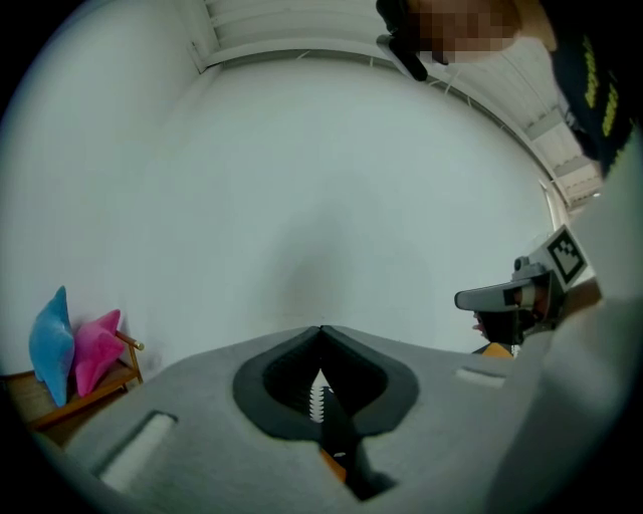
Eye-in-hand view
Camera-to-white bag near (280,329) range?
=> I can't spot any white bag.
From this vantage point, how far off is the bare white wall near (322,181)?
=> The camera is 53.6 cm from the bare white wall near (322,181).
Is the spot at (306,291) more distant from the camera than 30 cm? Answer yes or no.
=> yes
